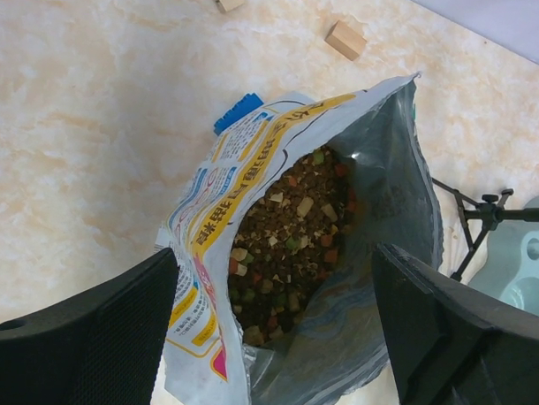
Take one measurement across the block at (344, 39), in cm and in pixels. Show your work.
Physical size ≈ 5.1 cm
Edge pixels: (331, 29), (360, 52)
Size in the image = √((360 − 331)² + (52 − 29)²) = 37 px
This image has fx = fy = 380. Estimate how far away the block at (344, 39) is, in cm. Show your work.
Depth = focal length × physical size / size in the image = 380 × 5.1 / 37 = 52.4 cm
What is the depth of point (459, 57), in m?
0.613
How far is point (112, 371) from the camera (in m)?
0.088
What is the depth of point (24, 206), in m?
0.417
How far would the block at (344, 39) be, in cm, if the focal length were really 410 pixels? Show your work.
Depth = focal length × physical size / size in the image = 410 × 5.1 / 37 = 56.5 cm
